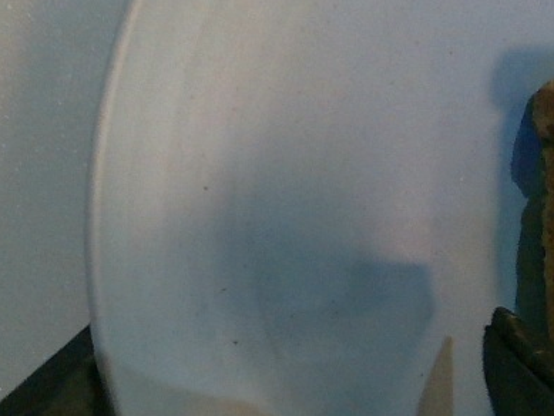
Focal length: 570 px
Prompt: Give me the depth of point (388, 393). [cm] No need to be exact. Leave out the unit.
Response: 11

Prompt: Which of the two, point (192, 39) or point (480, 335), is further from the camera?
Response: point (480, 335)

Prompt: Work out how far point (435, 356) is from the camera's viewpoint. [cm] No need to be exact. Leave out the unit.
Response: 11

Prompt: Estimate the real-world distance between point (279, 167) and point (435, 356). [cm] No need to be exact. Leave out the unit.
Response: 5

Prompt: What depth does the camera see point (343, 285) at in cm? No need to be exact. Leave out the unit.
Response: 11

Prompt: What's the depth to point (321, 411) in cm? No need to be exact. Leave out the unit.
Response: 11

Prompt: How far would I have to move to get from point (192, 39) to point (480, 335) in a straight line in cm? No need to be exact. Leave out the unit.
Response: 8

